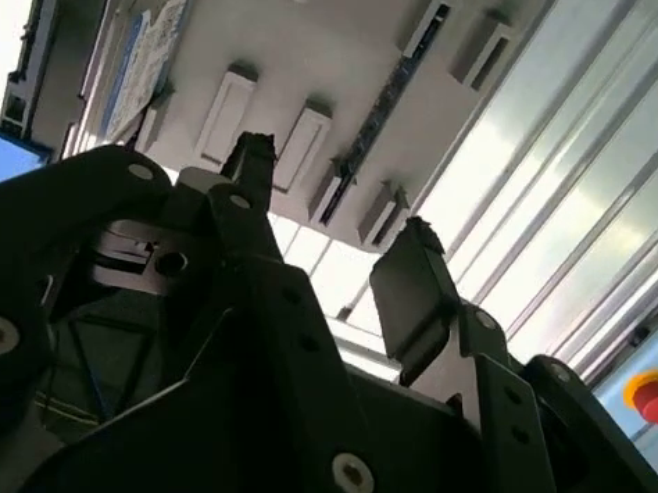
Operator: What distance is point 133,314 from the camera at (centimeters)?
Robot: 135.2
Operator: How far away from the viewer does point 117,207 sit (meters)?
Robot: 0.091
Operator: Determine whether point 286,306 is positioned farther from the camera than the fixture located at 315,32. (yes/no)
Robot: no
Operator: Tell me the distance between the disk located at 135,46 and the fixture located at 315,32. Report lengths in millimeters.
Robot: 124
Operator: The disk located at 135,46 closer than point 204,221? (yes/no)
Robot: no
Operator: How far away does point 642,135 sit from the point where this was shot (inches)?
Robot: 13.5
